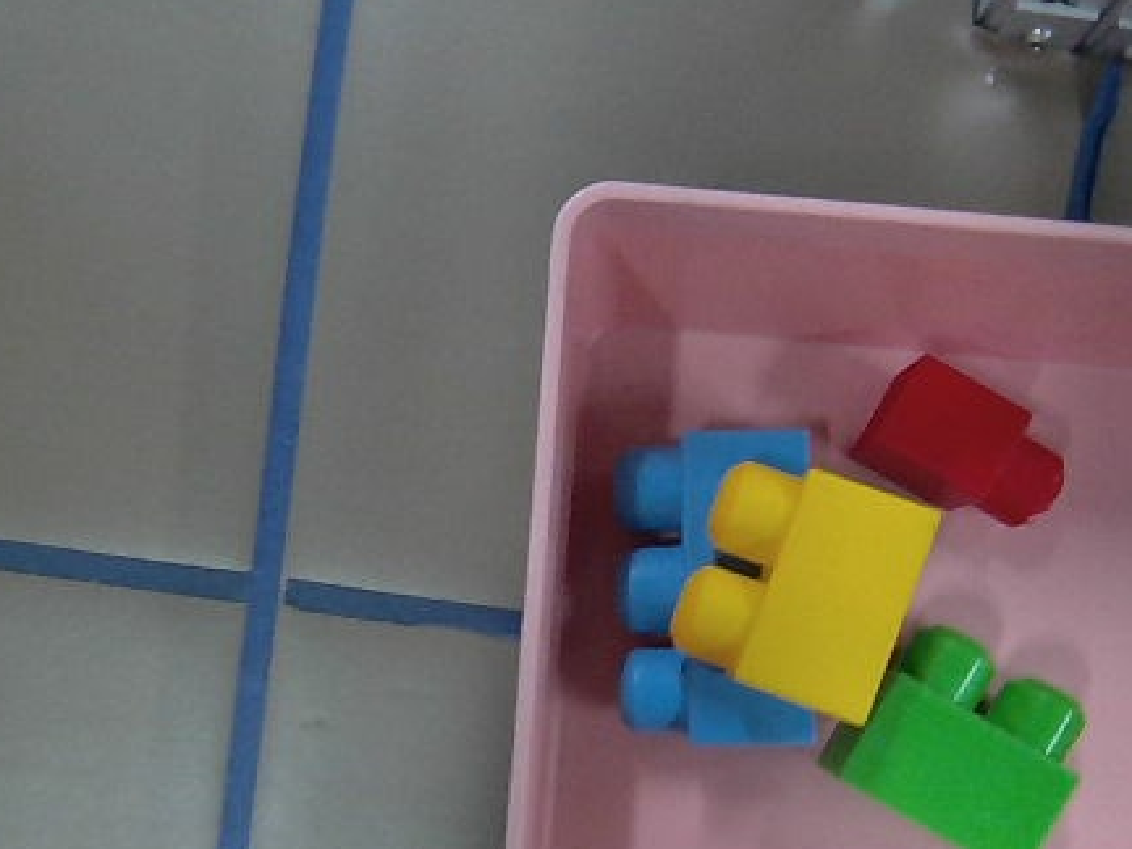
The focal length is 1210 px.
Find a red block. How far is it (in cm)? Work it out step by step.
Pixel: (944, 436)
Endpoints: (882, 401), (1055, 500)
Span in pixels = √((1055 - 882)² + (500 - 401)²) = 199 px
Actual span ≈ 6.0 cm
Distance from the camera = focal length × actual span / span in pixels = 1210 × 6.0 / 199 = 36.5 cm
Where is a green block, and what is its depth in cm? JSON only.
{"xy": [973, 766], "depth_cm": 35.7}
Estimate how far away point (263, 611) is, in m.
0.40
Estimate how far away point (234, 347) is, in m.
0.40
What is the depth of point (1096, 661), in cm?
39.4
